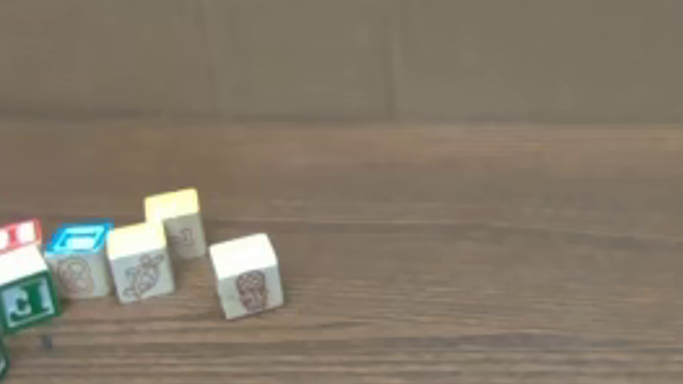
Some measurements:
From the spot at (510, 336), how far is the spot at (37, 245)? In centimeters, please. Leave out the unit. 25.8
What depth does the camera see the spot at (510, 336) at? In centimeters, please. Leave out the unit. 40.8
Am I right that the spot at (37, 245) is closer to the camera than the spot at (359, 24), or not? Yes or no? Yes
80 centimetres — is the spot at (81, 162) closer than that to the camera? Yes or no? Yes
